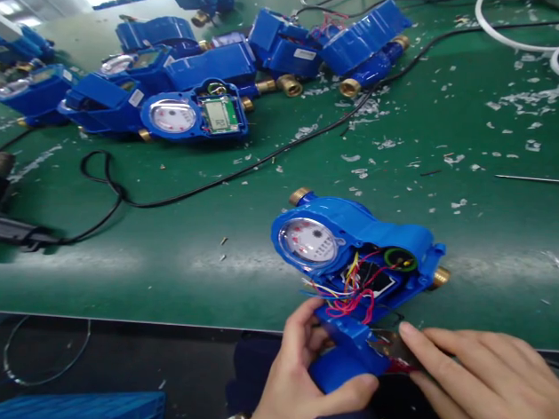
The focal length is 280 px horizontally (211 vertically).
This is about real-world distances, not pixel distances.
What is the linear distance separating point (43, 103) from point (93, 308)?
52.7 cm

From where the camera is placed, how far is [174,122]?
414 mm

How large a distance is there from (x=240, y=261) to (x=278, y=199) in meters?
0.117

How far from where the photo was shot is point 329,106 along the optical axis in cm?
44.0

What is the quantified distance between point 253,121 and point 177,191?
0.663 ft

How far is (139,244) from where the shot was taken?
42.0 cm

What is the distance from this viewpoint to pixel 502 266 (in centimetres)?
26.9

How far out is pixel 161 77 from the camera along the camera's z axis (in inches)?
19.18

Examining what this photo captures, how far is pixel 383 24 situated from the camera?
364 millimetres

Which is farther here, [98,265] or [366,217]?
[98,265]

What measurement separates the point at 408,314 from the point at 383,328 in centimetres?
9.1

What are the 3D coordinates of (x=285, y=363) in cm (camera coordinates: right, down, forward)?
(0.6, 16.1, 22.9)

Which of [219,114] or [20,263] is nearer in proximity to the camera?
[219,114]

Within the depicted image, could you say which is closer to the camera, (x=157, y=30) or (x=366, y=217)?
(x=366, y=217)

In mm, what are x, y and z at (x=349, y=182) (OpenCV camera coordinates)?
(95, -48, 364)

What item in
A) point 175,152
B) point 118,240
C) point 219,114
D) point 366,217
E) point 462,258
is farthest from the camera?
point 175,152

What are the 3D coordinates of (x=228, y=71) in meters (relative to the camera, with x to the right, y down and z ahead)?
(-0.080, -0.290, 0.430)

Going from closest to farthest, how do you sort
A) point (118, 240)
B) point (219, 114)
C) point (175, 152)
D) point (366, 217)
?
point (366, 217), point (219, 114), point (118, 240), point (175, 152)

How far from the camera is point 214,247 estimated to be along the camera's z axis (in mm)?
381

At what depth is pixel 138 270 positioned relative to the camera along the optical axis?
0.400 meters

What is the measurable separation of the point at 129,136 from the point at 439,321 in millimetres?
625

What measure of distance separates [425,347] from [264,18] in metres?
0.551

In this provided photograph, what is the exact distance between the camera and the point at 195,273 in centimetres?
37.1
